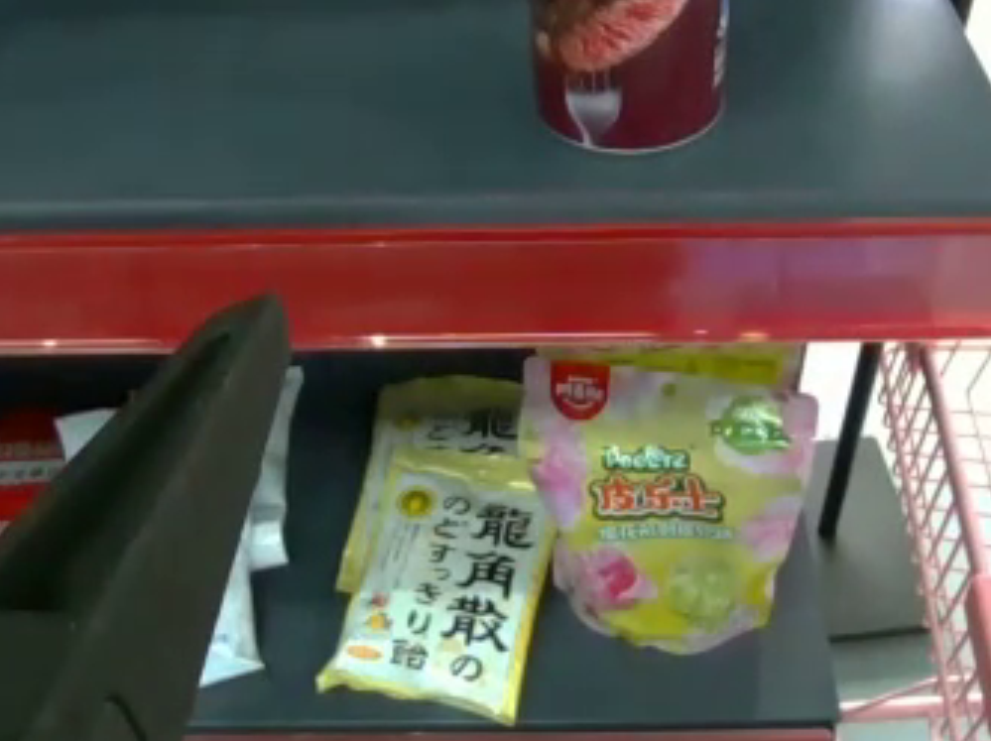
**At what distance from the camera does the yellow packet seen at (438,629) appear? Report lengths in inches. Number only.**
25.1

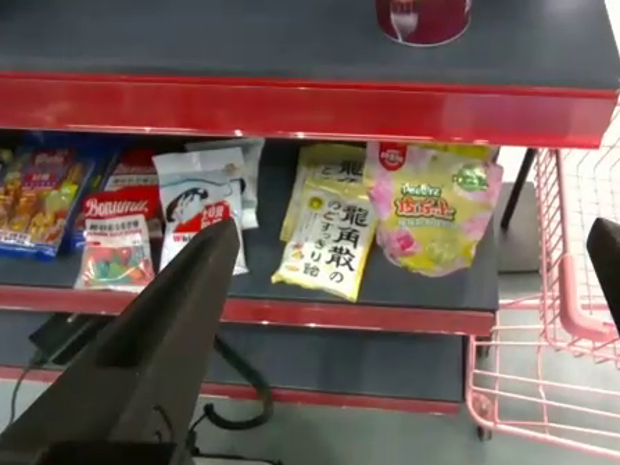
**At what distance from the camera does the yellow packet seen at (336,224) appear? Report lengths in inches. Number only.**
27.6

